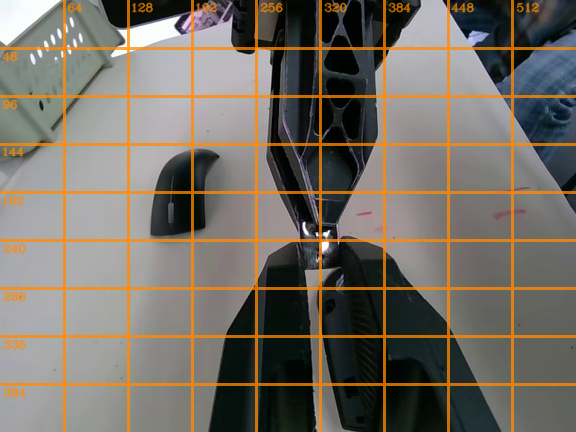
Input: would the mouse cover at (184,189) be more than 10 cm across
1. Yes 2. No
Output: 2.
